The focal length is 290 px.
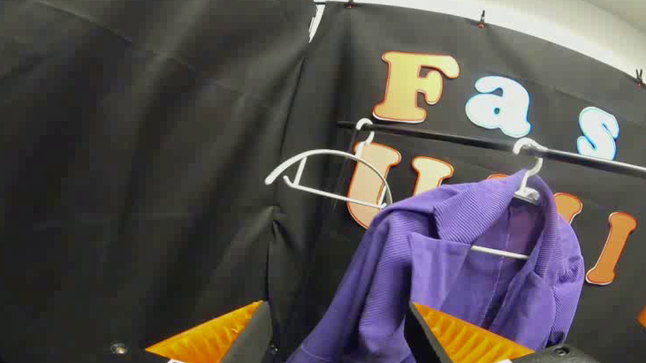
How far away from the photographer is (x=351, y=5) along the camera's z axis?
41.55 inches

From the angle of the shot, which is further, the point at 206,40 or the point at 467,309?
the point at 206,40

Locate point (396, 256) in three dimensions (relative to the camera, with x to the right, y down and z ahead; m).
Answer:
(0.080, 0.095, 0.295)

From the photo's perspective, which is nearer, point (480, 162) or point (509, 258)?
point (509, 258)

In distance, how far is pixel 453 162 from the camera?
2.558ft

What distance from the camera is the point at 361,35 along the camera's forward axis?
39.53 inches

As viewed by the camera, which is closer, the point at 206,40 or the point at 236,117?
the point at 206,40

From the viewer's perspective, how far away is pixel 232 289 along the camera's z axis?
2.926ft

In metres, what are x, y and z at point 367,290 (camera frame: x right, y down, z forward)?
(0.053, 0.155, 0.326)

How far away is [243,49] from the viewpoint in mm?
715

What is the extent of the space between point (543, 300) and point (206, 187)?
0.792 m

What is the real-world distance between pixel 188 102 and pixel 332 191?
0.597 meters

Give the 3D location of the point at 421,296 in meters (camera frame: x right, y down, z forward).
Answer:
(0.101, 0.138, 0.260)

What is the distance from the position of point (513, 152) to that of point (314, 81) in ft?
2.813

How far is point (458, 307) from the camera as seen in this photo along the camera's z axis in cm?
35.6

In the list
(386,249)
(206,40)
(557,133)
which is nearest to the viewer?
(386,249)

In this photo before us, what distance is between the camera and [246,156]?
0.865 m

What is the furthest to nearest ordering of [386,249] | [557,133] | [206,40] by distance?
1. [557,133]
2. [206,40]
3. [386,249]

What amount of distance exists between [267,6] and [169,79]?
0.479 m

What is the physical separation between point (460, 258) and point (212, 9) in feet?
2.507

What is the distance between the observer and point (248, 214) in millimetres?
939

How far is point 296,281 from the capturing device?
104.0 cm

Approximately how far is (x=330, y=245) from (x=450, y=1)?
1.332m
